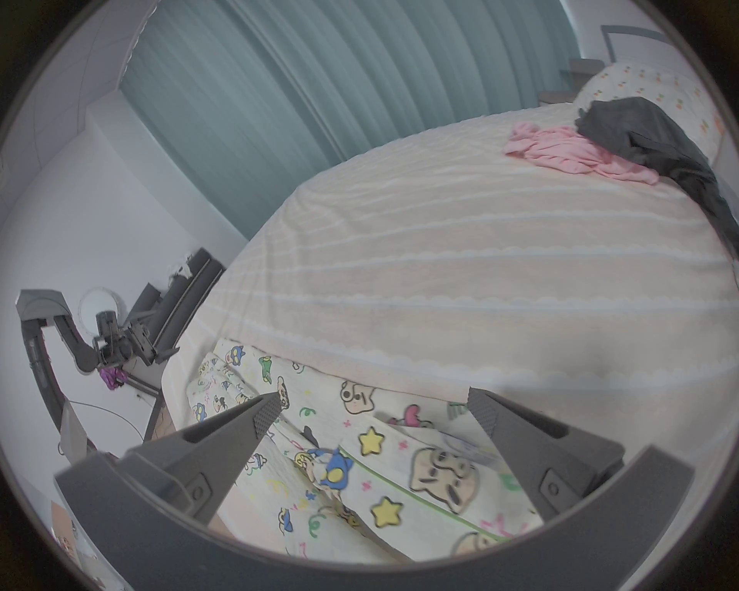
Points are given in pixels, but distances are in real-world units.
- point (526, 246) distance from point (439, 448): 24.3 cm
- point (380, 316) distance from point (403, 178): 42.9 cm
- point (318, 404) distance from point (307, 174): 163.5 cm
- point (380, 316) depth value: 24.6 cm
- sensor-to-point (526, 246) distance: 20.6 cm
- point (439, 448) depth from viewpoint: 11.9 cm
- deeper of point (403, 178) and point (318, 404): point (403, 178)
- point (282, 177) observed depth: 142.7 cm
